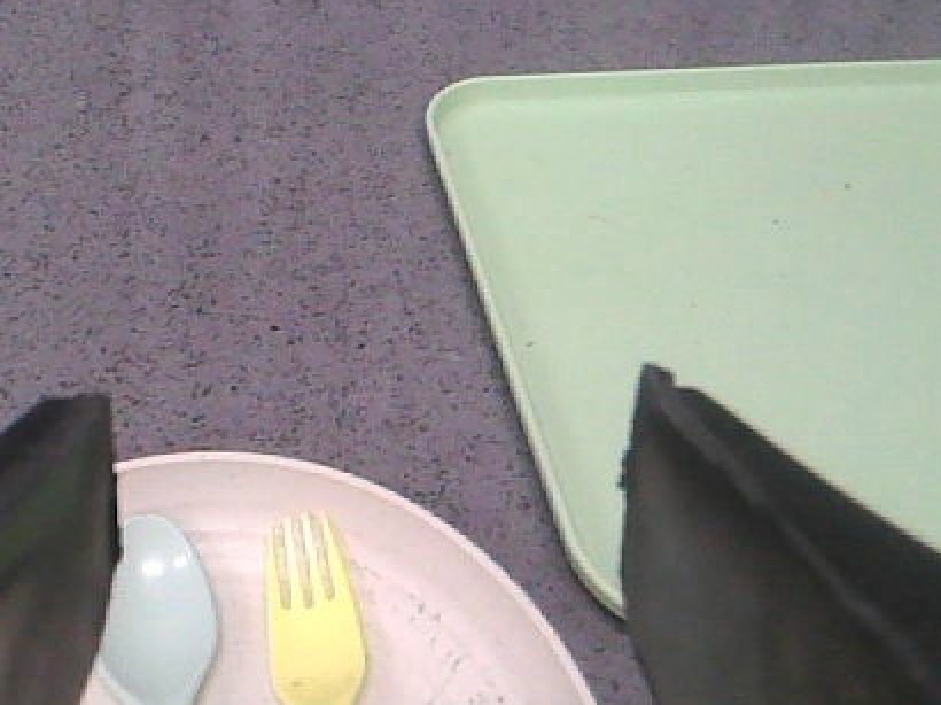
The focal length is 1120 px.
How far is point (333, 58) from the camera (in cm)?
53.1
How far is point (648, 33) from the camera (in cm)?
56.9
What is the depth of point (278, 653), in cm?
30.4
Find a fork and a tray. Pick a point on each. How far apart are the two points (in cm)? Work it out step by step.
Fork: at (317, 653), depth ≈ 30.1 cm
Tray: at (854, 251), depth ≈ 44.0 cm
Gap across the image ≈ 22.6 cm
Depth gap = 44.0 − 30.1 = 13.9 cm
Total distance = √(gap across the image² + depth gap²) = √(22.6² + 13.9²) = 26.5 cm
